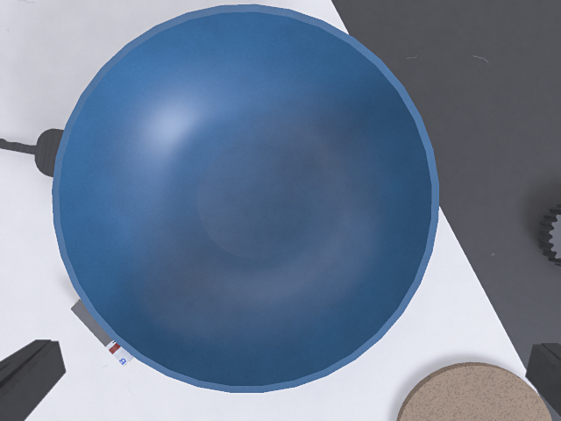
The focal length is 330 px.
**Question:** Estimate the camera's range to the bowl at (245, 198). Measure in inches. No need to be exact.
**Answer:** Approximately 7 inches

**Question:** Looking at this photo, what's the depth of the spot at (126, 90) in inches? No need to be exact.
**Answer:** Approximately 6 inches

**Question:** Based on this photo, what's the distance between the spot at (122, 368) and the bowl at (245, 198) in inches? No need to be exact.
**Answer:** Approximately 5 inches

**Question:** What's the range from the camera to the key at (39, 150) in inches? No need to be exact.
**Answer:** Approximately 7 inches

